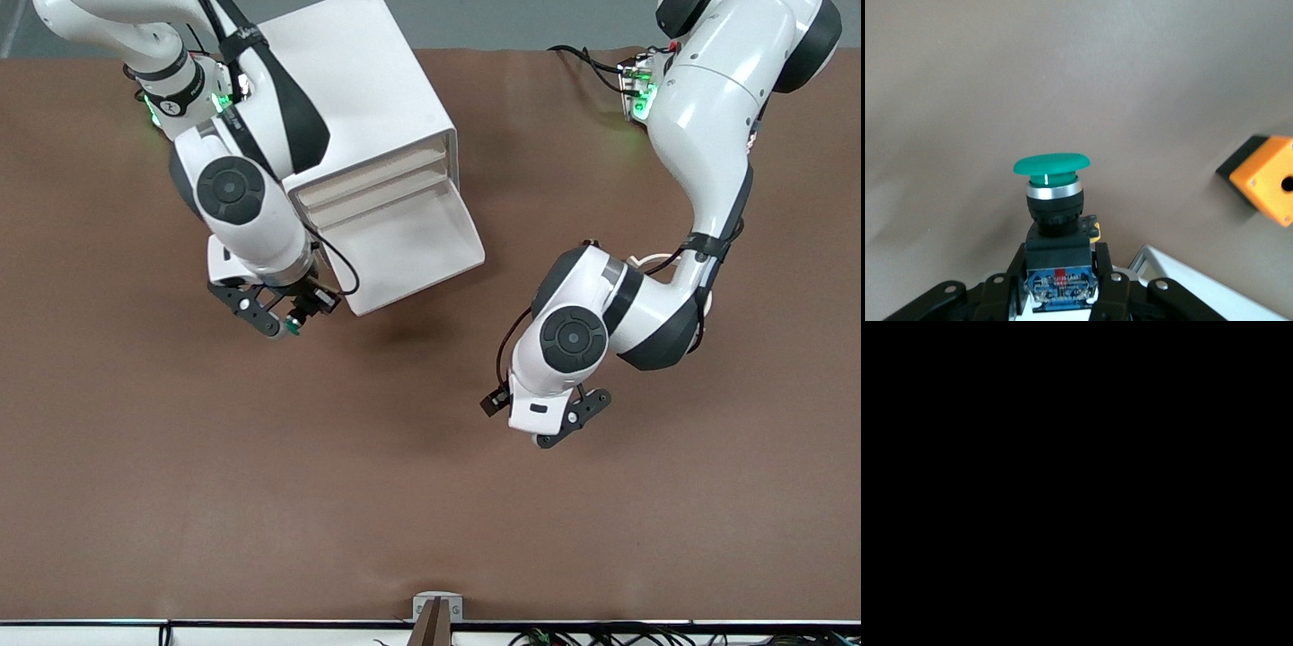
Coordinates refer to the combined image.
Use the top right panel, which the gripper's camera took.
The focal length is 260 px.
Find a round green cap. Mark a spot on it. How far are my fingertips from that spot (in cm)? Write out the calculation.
Where the fingertips would meet: at (1063, 255), depth ≈ 16.4 cm
Round green cap: at (1051, 165), depth ≈ 12.3 cm
Forward = object depth - fingertip depth = 12.3 - 16.4 = -4.1 cm
Right of the fingertips ≈ -0.3 cm
Down from the fingertips ≈ -5.8 cm
Distance = √(forward² + right² + down²) = √((-4.1)² + (-0.3)² + (-5.8)²) = 7.1 cm
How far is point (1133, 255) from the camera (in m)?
0.367
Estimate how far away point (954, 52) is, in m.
0.309
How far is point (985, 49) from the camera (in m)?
0.310
